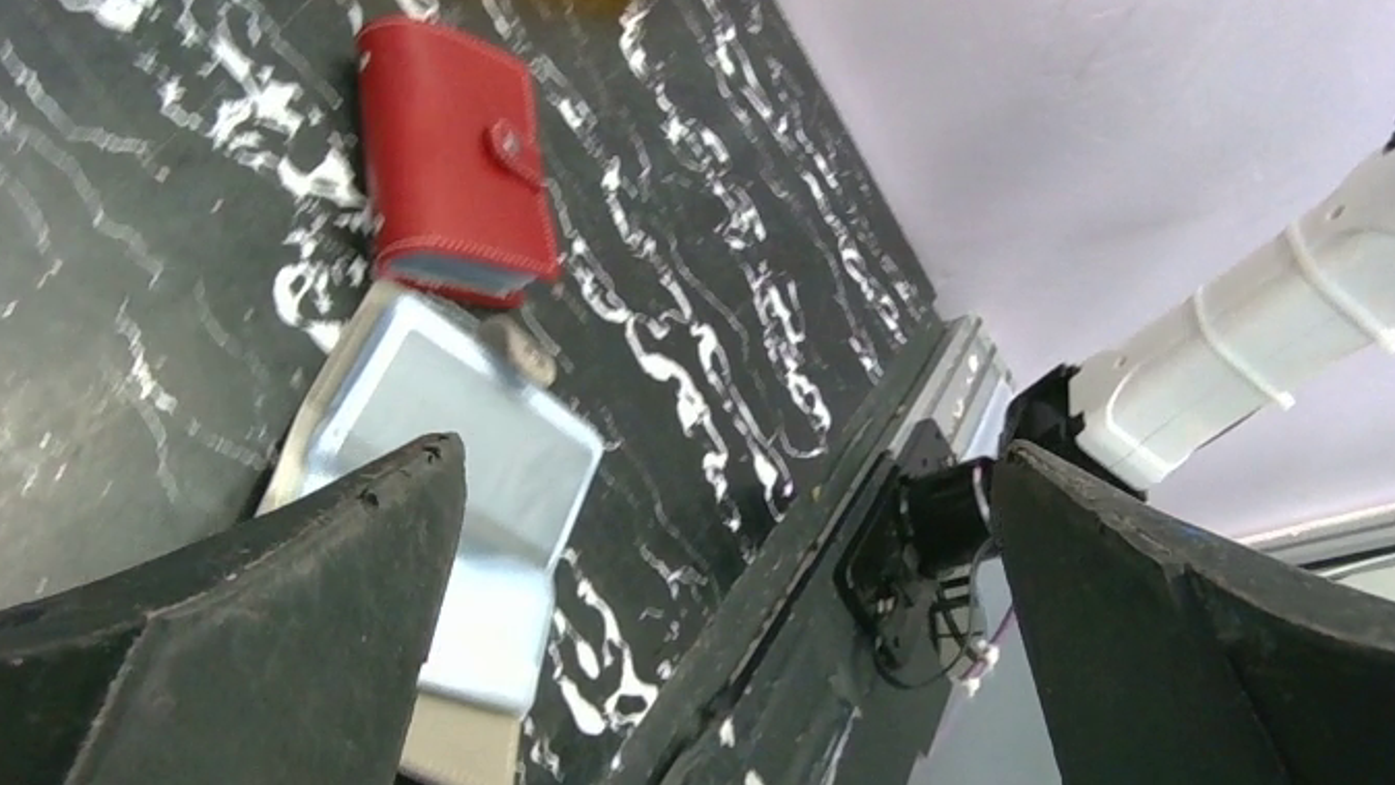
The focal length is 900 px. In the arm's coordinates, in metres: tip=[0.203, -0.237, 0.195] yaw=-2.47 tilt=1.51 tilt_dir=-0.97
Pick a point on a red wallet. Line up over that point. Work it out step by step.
Red wallet: pixel (448, 98)
Where the gripper would land: (220, 656)
Gap right in the picture ≈ 0.004 m
Gap up in the picture ≈ 0.209 m
Picture right, in the arm's axes = (cos(yaw), sin(yaw)) = (cos(-2.47), sin(-2.47)) = (-0.783, -0.622)
Picture up, in the arm's axes = (-sin(yaw), cos(yaw)) = (0.622, -0.783)
Move = gap right × picture right + gap up × picture up = 0.004 × (-0.783, -0.622) + 0.209 × (0.622, -0.783) = (0.127, -0.166) m
Goal = tip + move = (0.203, -0.237) + (0.127, -0.166) = (0.330, -0.403) m
Length of the move = √(0.127² + (-0.166)²) = 0.209 m
Lined up to begin with (within 0.02 m)? 0.209 ≥ 0.02, so no
